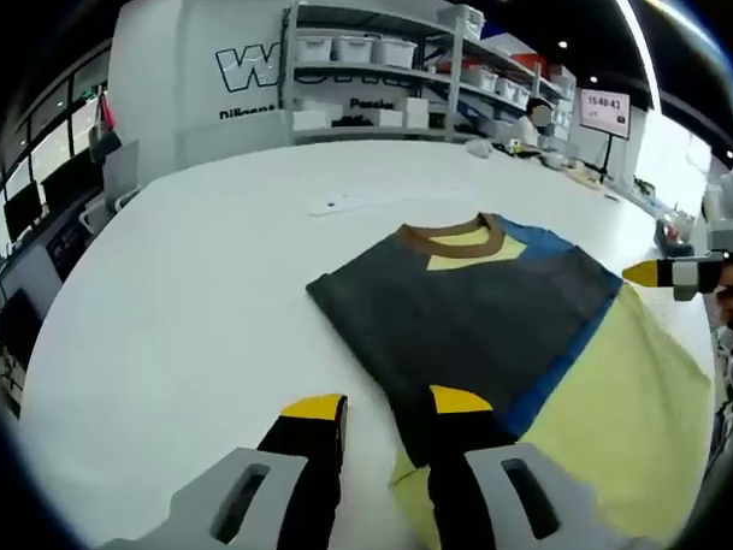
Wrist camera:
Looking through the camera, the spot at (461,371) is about 0.133 metres away.
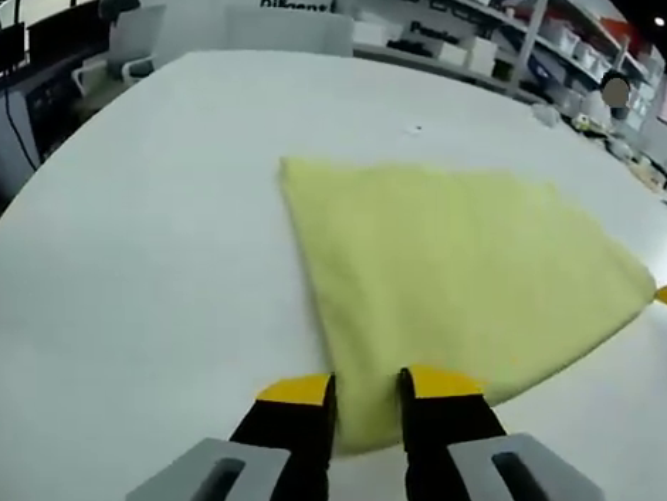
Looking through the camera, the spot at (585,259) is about 0.217 metres away.
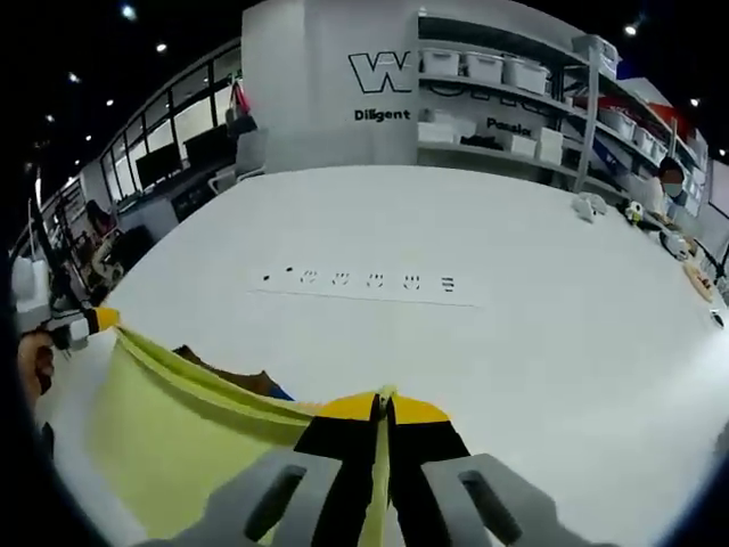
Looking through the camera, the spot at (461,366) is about 0.191 metres away.
